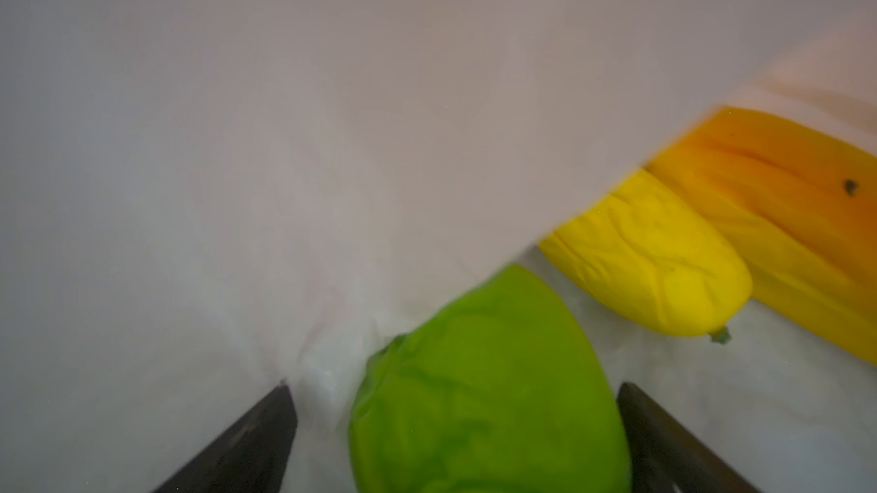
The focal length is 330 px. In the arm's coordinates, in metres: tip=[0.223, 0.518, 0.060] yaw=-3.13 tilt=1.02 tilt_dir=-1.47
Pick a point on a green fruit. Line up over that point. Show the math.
Green fruit: at (485, 426)
Spot straight below the gripper: (462, 409)
Gap right in the picture ~ 0.012 m
Gap up in the picture ~ -0.005 m
Picture right, in the arm's axes = (cos(yaw), sin(yaw)) = (cos(-3.13), sin(-3.13)) = (-1.000, -0.012)
Picture up, in the arm's axes = (-sin(yaw), cos(yaw)) = (0.012, -1.000)
Move = gap right * picture right + gap up * picture up = 0.012 * (-1.000, -0.012) + (-0.005) * (0.012, -1.000) = (-0.012, 0.005) m
New position = tip + move = (0.223, 0.518) + (-0.012, 0.005) = (0.211, 0.523) m
Distance to move = sqrt((-0.012)**2 + 0.005**2) = 0.013 m
Already lined up (within 0.02 m)? 0.013 < 0.02, so yes
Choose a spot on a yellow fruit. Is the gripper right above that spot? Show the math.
Yellow fruit: at (643, 253)
Spot straight below the gripper: (462, 409)
Gap right in the picture ~ 0.066 m
Gap up in the picture ~ 0.041 m
Picture right, in the arm's axes = (cos(yaw), sin(yaw)) = (cos(-3.13), sin(-3.13)) = (-1.000, -0.012)
Picture up, in the arm's axes = (-sin(yaw), cos(yaw)) = (0.012, -1.000)
Move = gap right * picture right + gap up * picture up = 0.066 * (-1.000, -0.012) + 0.041 * (0.012, -1.000) = (-0.066, -0.042) m
New position = tip + move = (0.223, 0.518) + (-0.066, -0.042) = (0.157, 0.476) m
Distance to move = sqrt((-0.066)**2 + (-0.042)**2) = 0.078 m
Lined up (within 0.02 m)? 0.078 >= 0.02, so no
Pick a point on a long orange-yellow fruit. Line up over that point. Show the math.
Long orange-yellow fruit: at (807, 205)
Spot straight below the gripper: (462, 409)
Gap right in the picture ~ 0.121 m
Gap up in the picture ~ 0.053 m
Picture right, in the arm's axes = (cos(yaw), sin(yaw)) = (cos(-3.13), sin(-3.13)) = (-1.000, -0.012)
Picture up, in the arm's axes = (-sin(yaw), cos(yaw)) = (0.012, -1.000)
Move = gap right * picture right + gap up * picture up = 0.121 * (-1.000, -0.012) + 0.053 * (0.012, -1.000) = (-0.120, -0.054) m
New position = tip + move = (0.223, 0.518) + (-0.120, -0.054) = (0.103, 0.464) m
Distance to move = sqrt((-0.120)**2 + (-0.054)**2) = 0.132 m
Already lined up (within 0.02 m)? 0.132 >= 0.02, so no
